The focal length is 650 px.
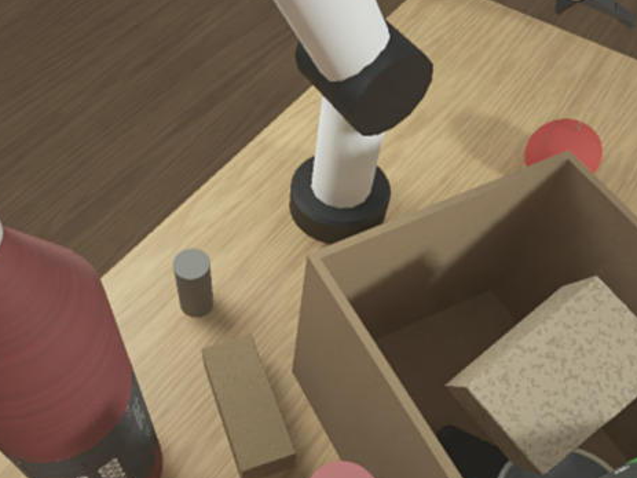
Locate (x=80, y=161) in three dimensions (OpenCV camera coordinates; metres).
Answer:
(-0.592, -0.193, 1.557)

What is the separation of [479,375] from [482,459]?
0.14 m

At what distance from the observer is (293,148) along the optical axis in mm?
681

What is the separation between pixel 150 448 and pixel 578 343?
0.27 m

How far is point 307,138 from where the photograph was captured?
69.0 cm

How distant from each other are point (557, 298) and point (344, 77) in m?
0.20

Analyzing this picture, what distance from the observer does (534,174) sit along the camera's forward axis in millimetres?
453

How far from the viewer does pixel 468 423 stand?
0.52 meters

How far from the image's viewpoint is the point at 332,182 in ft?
1.87

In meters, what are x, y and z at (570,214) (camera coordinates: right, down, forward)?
(0.172, -0.017, 0.476)

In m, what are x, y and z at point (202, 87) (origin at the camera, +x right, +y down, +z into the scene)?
(-0.315, -0.411, 1.747)

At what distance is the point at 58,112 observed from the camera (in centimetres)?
165.2

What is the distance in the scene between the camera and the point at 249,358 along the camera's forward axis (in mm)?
498

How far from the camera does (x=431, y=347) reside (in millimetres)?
554

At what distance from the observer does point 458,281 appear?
1.774 ft
